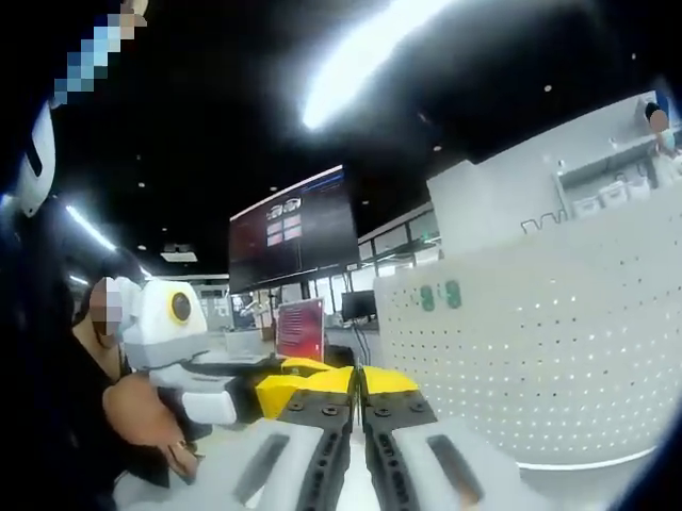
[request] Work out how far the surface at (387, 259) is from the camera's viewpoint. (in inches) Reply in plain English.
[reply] Measured from the camera, the surface at (387, 259) is 183.7 in away.
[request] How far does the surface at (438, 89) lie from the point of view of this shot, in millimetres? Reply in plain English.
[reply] Seen from the camera, the surface at (438, 89) lies at a depth of 1591 mm.
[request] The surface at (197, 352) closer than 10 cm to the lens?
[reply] No.
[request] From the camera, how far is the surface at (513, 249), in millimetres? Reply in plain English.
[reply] In this image, the depth of the surface at (513, 249) is roughly 239 mm.
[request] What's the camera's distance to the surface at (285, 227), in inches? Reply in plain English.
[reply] The surface at (285, 227) is at a depth of 30.1 in.
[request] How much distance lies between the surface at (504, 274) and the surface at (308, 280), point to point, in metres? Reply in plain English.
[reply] Measured in 3D, the distance from the surface at (504, 274) to the surface at (308, 280) is 0.582 m.
